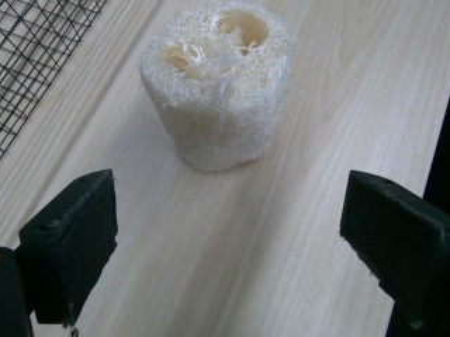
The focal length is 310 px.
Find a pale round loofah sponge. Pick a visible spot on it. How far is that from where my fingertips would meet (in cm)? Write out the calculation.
Where the fingertips would meet: pixel (230, 186), depth ≈ 11.2 cm
Pale round loofah sponge: pixel (215, 59), depth ≈ 11.8 cm
Ahead = object depth - fingertip depth = 11.8 - 11.2 = 0.6 cm
Right of the fingertips ≈ -0.5 cm
Down from the fingertips ≈ -4.9 cm
Distance = √(ahead² + right² + down²) = √(0.6² + (-0.5)² + (-4.9)²) = 5.0 cm
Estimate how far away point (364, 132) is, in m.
0.190
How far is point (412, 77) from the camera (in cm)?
20.0
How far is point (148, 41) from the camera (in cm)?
21.6
